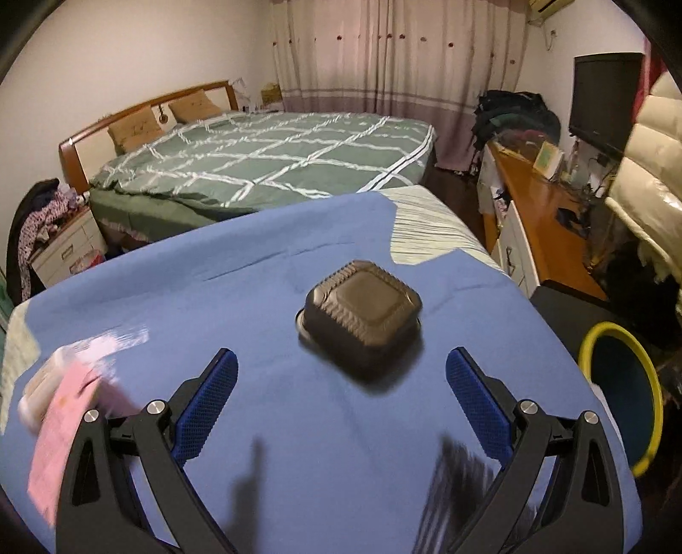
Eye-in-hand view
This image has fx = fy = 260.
Taking the surface at (485, 324) as the reference, how far behind it is the surface at (412, 192) in depth? (in m)
Something like 0.11 meters.
How far does the camera sit from the surface at (356, 56)? (in m)
Somewhere near 2.07 meters.
Depth to the surface at (507, 141), please. (in m)
It's roughly 1.45 meters from the lens.
From the camera, how far is the surface at (315, 383)? (in m)
0.15 meters.
What distance is the surface at (182, 135) from the camera at? (in m)
Around 1.53 meters.
Camera-to-surface at (141, 159) range? (in m)
About 1.25 meters from the camera.
Estimate the distance that separates the surface at (412, 192) and the surface at (182, 135). (in m)
Best guess: 2.06 meters.
